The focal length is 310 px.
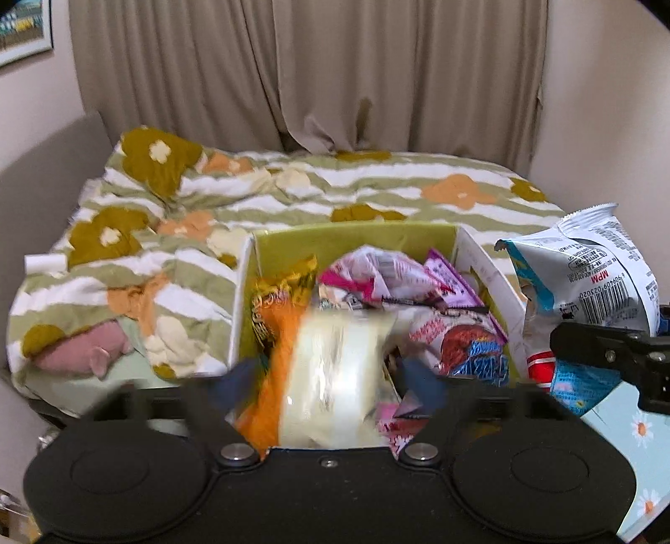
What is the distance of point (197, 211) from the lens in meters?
0.933

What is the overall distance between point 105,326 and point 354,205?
76.6 cm

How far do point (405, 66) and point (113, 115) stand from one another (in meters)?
1.324

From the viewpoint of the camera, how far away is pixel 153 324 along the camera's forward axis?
1.929ft

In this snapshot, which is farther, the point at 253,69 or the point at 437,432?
the point at 253,69

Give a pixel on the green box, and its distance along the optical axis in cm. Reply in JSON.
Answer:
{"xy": [355, 238], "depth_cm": 33.9}

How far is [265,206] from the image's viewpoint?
0.927 m

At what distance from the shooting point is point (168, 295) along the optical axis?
62.2cm

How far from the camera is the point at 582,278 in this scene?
105mm

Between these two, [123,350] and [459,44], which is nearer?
[123,350]

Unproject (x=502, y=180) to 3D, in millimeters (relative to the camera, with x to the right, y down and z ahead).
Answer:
(695, -447, 1059)

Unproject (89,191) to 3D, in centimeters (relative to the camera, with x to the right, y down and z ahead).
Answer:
(-91.8, -38.0, 88.4)

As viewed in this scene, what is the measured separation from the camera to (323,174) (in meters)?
1.058

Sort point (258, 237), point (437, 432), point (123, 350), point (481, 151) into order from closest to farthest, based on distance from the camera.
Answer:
1. point (437, 432)
2. point (258, 237)
3. point (123, 350)
4. point (481, 151)

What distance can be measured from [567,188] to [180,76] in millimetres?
1759

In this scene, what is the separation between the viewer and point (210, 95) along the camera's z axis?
1083 millimetres

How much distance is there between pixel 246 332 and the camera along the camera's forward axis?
0.247 m

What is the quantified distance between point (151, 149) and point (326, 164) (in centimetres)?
63.9
